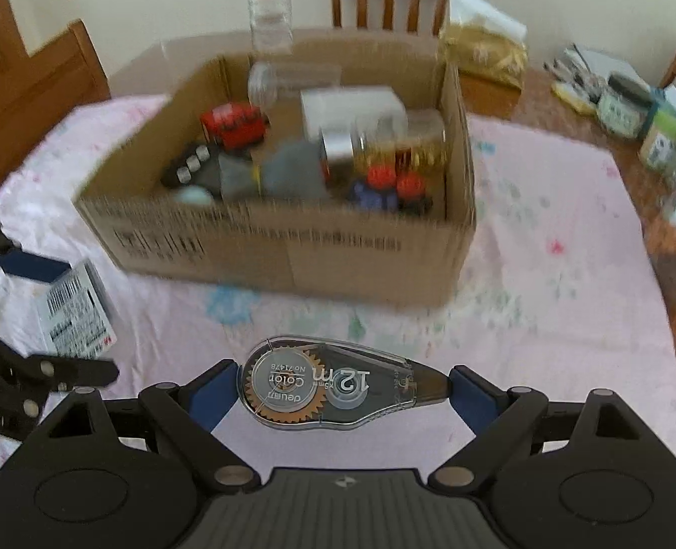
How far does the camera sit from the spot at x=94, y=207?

About 19.9 cm.

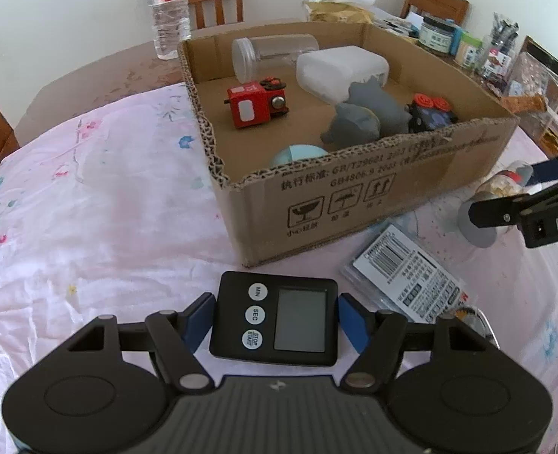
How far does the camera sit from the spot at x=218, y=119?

About 24.0 cm.

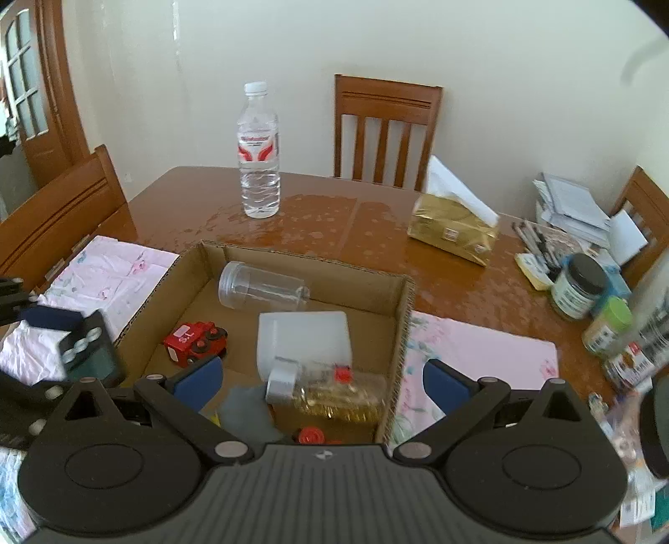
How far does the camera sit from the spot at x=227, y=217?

About 50.8 cm.

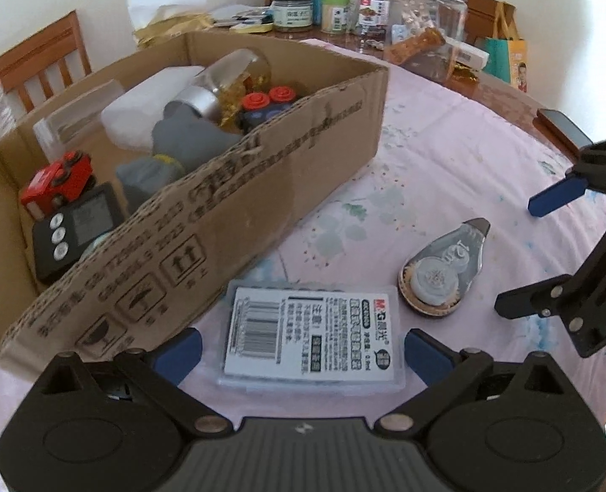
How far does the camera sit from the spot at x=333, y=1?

About 41.6 cm.

